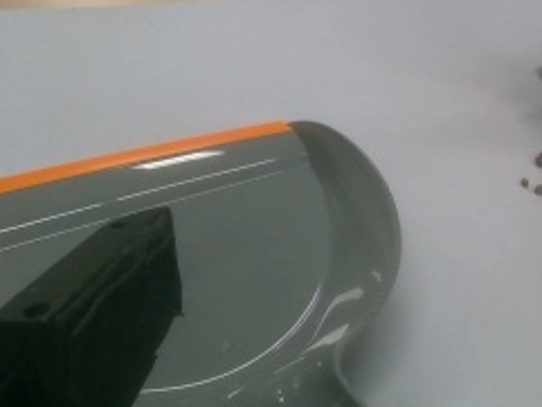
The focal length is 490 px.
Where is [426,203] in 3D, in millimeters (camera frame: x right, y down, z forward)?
(79, 0, 241)

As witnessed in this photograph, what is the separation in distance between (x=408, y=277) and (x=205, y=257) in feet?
0.280

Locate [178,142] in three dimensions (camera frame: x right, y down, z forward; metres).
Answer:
(-0.045, -0.030, 0.251)

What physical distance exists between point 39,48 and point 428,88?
0.249m

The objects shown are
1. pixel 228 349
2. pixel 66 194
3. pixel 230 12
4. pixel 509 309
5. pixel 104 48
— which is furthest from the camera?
pixel 230 12

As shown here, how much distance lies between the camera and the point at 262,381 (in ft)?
0.543

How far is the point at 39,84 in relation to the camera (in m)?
0.287

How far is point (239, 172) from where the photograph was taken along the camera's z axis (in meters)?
0.240

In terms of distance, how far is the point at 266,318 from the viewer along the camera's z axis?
0.606ft

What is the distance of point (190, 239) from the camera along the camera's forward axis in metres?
0.209

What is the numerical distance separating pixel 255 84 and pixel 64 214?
0.146 m

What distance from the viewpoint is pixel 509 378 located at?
172mm

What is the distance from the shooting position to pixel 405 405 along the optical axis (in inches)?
6.44

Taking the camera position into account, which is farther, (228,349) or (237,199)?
(237,199)

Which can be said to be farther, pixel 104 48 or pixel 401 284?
pixel 104 48

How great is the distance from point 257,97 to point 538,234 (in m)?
0.177

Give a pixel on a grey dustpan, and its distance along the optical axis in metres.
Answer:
(235,232), 0.214 metres

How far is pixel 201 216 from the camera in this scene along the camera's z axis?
8.62 inches
